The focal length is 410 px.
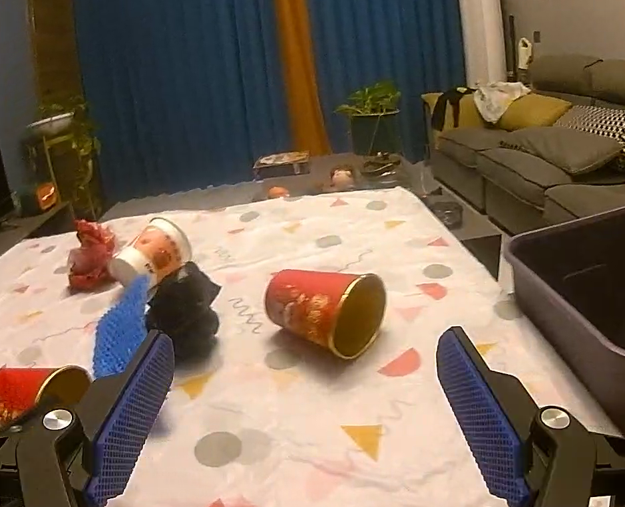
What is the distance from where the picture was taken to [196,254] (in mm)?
534

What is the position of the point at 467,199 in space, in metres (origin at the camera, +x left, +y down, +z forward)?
(-0.920, -0.315, 2.304)

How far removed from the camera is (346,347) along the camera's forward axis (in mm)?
312

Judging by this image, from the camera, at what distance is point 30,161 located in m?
2.04

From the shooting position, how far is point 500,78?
2.84 metres

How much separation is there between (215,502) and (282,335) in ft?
0.56

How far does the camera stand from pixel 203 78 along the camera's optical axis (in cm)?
300.5

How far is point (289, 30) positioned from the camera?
2905mm

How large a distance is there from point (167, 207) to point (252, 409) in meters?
2.95

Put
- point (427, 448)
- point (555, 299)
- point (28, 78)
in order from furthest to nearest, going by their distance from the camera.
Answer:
1. point (28, 78)
2. point (555, 299)
3. point (427, 448)

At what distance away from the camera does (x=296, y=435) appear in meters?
0.25

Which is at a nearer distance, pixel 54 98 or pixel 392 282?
pixel 392 282

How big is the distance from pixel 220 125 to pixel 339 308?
3.16 metres

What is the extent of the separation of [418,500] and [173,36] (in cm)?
346.0

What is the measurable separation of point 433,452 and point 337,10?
3.35 m

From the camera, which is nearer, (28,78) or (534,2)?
(28,78)

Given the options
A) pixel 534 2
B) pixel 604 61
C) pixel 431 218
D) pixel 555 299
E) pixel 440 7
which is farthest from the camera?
pixel 440 7

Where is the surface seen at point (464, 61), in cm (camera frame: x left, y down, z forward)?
(-131.6, -163.1, 308.5)

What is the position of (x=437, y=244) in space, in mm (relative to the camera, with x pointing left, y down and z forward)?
(-152, -10, 484)

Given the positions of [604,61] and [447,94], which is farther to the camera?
[447,94]

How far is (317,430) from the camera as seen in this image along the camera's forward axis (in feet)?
0.83

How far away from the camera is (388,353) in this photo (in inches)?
12.52

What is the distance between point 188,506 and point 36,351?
0.27m
